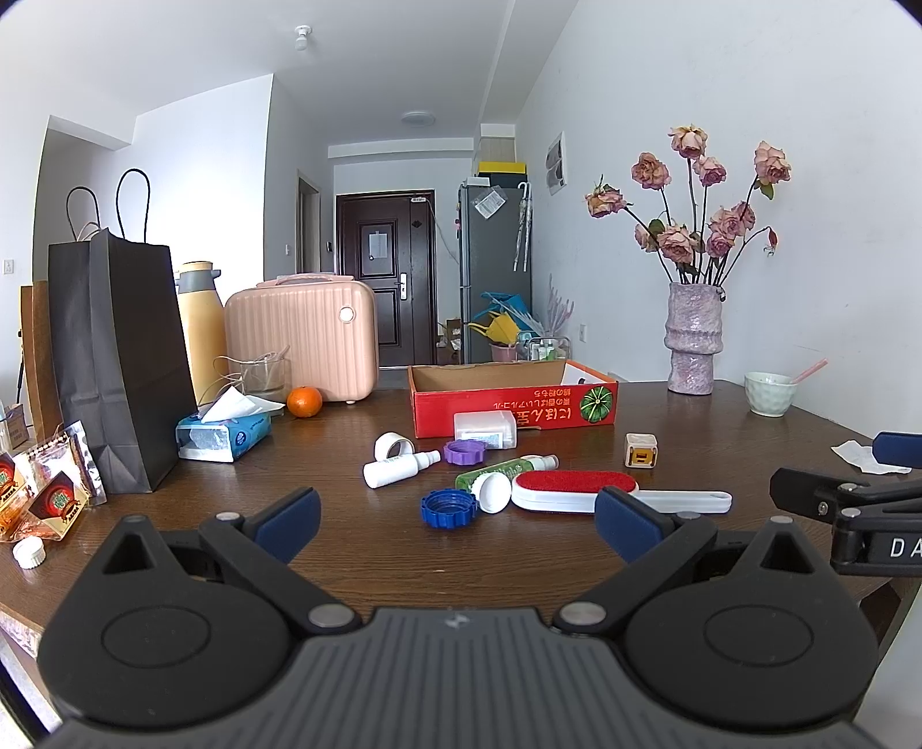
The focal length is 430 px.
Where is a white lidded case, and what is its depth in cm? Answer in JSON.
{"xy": [484, 430], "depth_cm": 57.2}
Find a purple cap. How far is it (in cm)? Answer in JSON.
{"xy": [462, 453], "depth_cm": 54.5}
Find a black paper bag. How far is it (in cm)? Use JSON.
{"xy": [120, 369], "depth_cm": 38.6}
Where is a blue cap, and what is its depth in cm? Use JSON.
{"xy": [450, 507], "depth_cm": 40.8}
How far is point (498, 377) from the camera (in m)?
0.85
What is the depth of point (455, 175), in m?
4.63
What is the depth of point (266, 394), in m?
0.72
